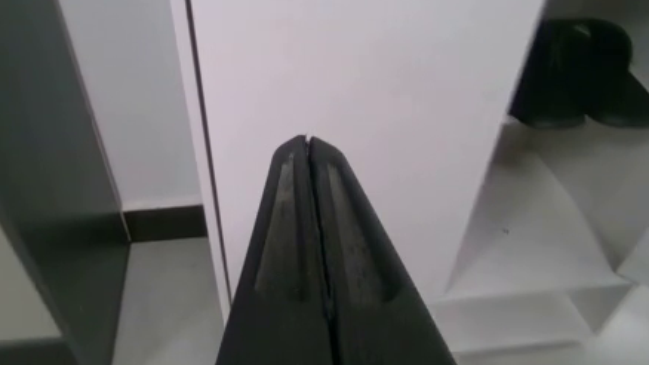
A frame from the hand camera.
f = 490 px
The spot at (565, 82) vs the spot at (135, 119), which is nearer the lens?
The spot at (565, 82).
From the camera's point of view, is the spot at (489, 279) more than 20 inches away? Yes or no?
Yes.
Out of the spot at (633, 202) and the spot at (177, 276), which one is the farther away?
The spot at (177, 276).
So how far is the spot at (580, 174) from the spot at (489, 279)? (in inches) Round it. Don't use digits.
Nine inches.
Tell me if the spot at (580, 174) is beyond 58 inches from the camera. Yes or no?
No.
